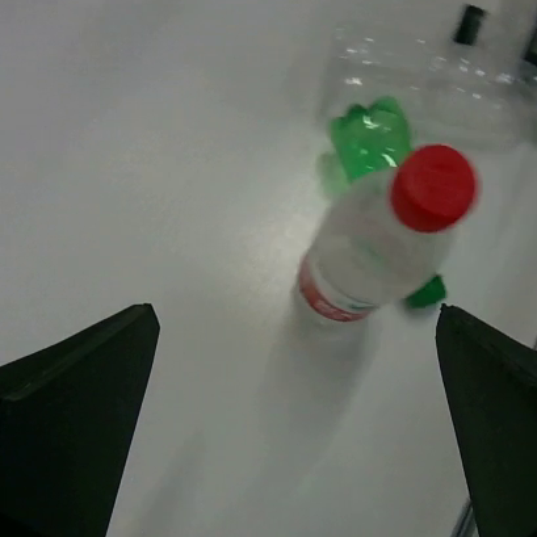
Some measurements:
Which horizontal direction in the frame should the gripper slide to line up with the bottle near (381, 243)?
(A) left
(B) right
B

If I nudge the gripper to the left, will it move away from the red cap near (433, 187)?
(A) No
(B) Yes
B

With a forward move of 4in, do the fingertips end up short of where they'd be level with the bottle?
(A) No
(B) Yes
A

